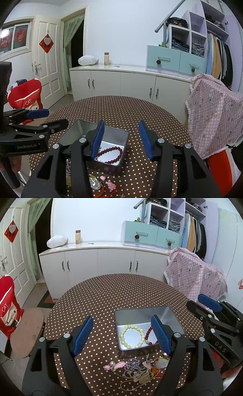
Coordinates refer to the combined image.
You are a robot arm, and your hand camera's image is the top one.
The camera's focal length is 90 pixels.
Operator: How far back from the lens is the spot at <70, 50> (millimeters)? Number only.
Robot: 1996
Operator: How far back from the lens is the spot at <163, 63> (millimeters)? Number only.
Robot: 872
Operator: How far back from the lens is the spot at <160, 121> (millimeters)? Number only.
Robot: 332
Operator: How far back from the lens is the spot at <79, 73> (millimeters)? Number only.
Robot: 1128
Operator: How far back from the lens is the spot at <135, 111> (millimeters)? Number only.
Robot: 392
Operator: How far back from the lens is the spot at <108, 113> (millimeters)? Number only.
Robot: 380
